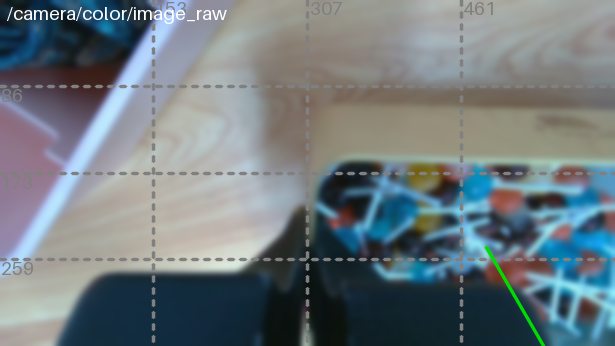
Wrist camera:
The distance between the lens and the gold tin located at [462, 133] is 12 cm.
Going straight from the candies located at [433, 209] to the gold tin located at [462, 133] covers 4 cm.
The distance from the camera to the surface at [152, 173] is 19 cm.
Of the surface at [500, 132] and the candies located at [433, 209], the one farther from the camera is the candies located at [433, 209].
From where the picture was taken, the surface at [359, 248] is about 15 cm away.
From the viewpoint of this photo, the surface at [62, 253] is 21 cm away.
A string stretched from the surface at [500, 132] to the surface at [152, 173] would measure 18 cm.
